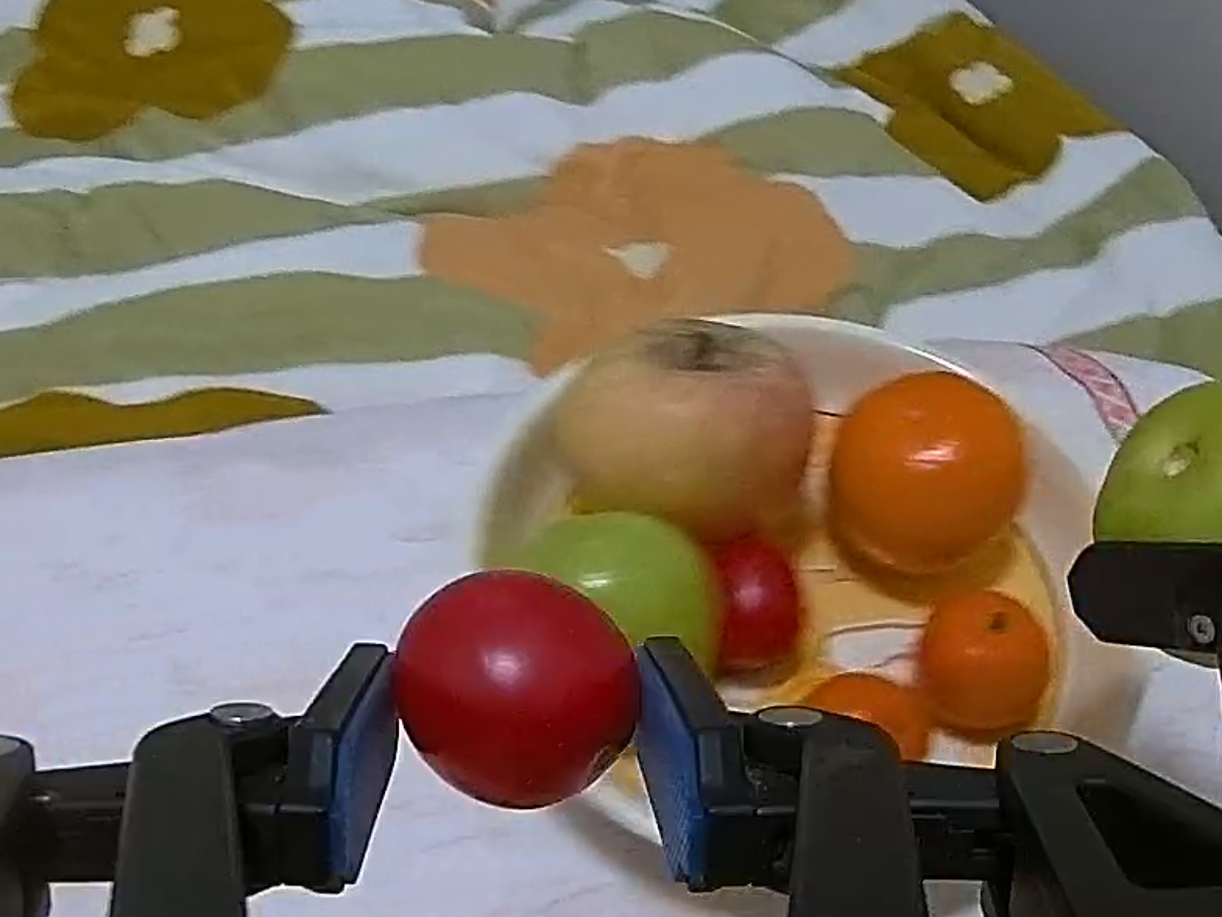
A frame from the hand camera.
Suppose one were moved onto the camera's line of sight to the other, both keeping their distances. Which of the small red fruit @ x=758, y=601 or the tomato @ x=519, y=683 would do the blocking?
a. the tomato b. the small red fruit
a
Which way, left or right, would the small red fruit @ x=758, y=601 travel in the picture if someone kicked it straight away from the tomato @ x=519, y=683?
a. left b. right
b
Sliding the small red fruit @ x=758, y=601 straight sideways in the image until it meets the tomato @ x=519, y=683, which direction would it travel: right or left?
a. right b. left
b
